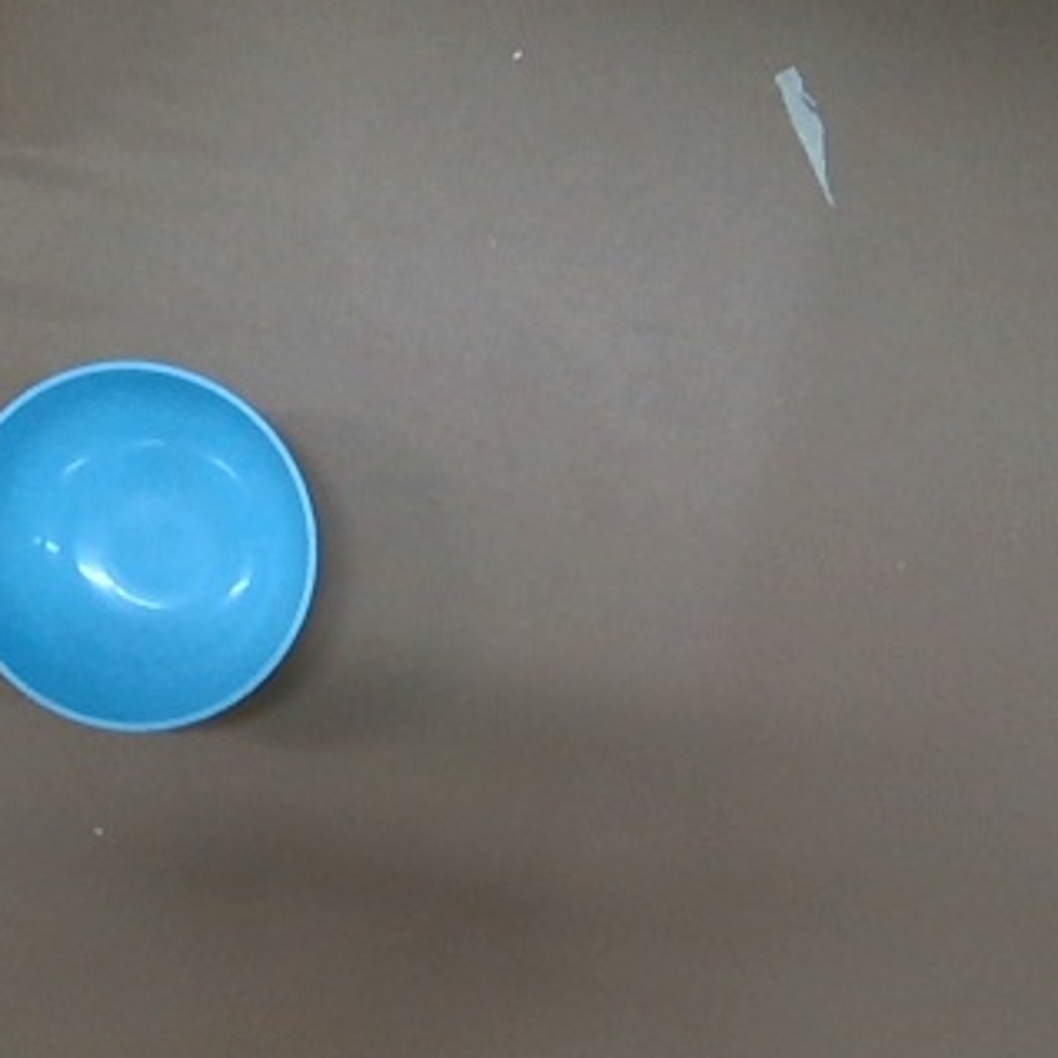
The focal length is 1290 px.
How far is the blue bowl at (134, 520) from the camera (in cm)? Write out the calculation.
Actual size ≈ 13.6 cm
Edge pixels: (133, 364), (133, 730)
Size in pixels = 730 - 364 = 366 px
Depth = focal length · actual size / size in pixels = 1290 · 13.6 / 366 = 47.9 cm
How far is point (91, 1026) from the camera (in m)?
0.548
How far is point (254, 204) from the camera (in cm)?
50.6
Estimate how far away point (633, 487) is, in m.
0.518
